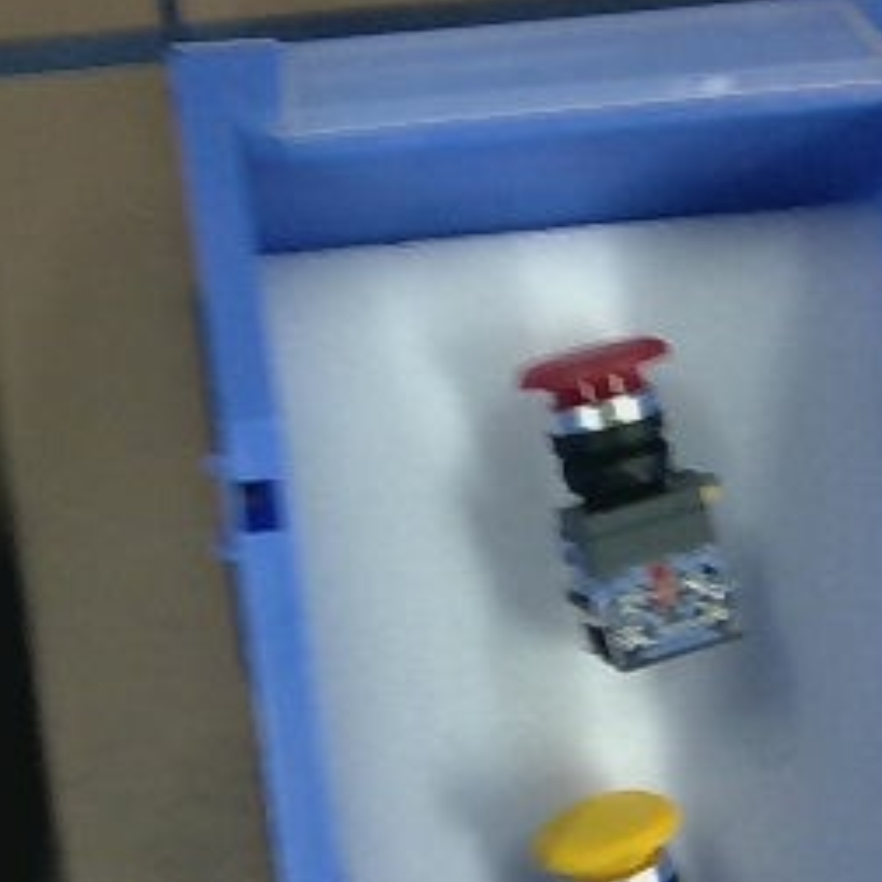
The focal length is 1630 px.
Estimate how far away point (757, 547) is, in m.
0.429
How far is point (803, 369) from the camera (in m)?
0.429
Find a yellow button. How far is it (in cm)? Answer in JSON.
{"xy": [610, 834], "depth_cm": 39.9}
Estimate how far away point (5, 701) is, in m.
0.446
